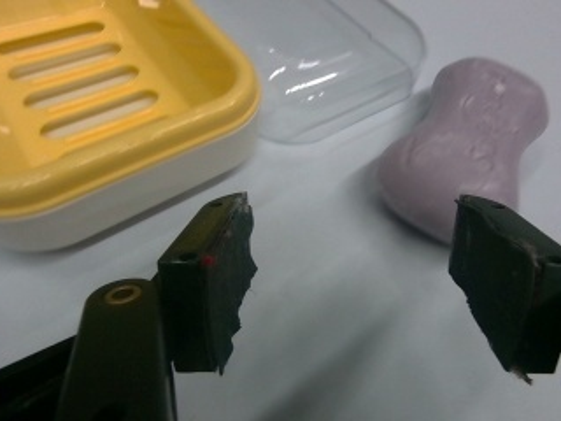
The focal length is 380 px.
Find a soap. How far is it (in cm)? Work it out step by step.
Position in the image: (472, 146)
Opposite edges: (422, 117), (519, 186)
Apparent size = sqrt((519 - 422)^2 + (186 - 117)^2) = 119 px
Real size: about 4.3 cm
Distance from the camera = focal length * real size / apparent size = 380 * 4.3 / 119 = 13.7 cm
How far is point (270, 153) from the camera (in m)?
0.160
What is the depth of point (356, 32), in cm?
21.8
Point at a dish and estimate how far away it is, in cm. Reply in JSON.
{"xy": [85, 113], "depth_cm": 14.7}
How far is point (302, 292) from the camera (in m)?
0.129
